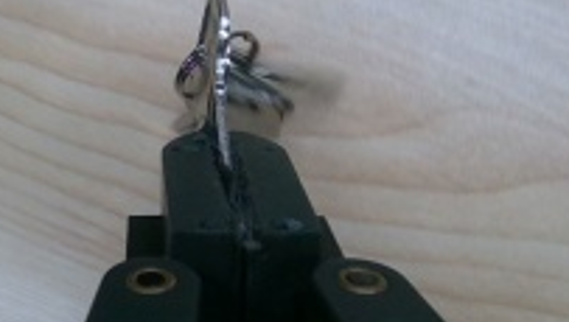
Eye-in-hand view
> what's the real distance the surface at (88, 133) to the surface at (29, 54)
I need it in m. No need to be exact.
0.03
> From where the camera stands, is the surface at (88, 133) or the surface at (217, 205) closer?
surface at (217, 205)
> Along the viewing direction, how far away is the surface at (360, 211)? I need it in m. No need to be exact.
0.18
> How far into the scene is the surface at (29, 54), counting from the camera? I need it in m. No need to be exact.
0.18
